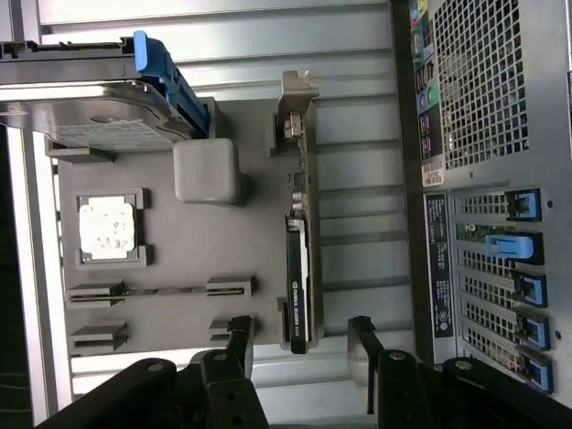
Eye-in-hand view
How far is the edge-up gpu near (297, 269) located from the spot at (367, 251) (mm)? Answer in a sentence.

A straight line from the edge-up gpu near (297, 269) to the spot at (367, 251) would be 105 millimetres long.

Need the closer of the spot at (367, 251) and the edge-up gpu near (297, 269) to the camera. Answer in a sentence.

Of the edge-up gpu near (297, 269) and the spot at (367, 251), the one nearer the lens is the edge-up gpu near (297, 269).

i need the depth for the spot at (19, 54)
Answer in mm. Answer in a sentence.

From the lens, the spot at (19, 54) is about 155 millimetres away.

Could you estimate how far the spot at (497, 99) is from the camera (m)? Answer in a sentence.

From the viewpoint of this photo, the spot at (497, 99) is 0.191 metres away.

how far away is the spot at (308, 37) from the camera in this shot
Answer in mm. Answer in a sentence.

The range from the camera to the spot at (308, 37) is 312 millimetres.

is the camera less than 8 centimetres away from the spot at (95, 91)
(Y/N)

N

